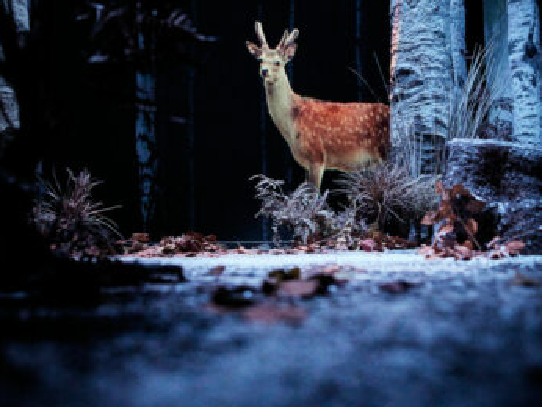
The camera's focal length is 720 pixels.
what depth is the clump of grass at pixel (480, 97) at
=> The clump of grass at pixel (480, 97) sits about 4.17 meters away.
